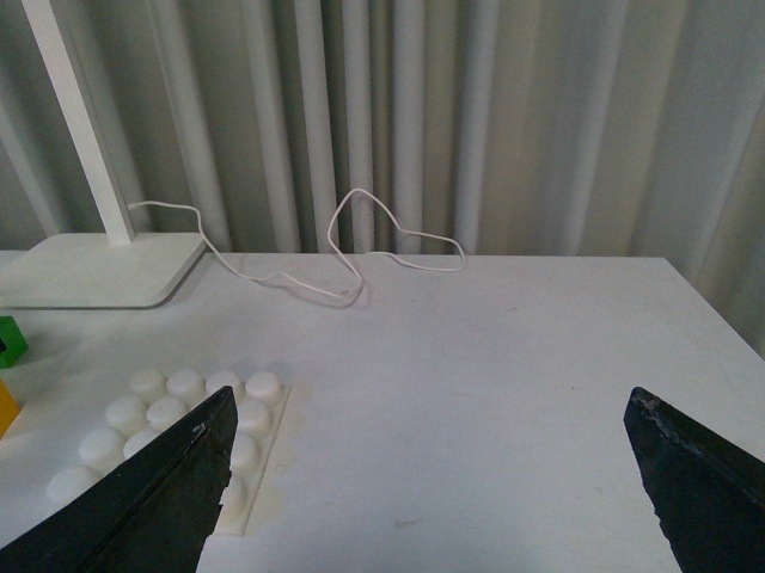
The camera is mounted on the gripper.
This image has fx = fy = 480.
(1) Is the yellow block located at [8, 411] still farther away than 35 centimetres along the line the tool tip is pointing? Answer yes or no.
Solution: no
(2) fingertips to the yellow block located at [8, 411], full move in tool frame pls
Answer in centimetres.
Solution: left by 29.4 centimetres, down by 18.9 centimetres, forward by 18.9 centimetres
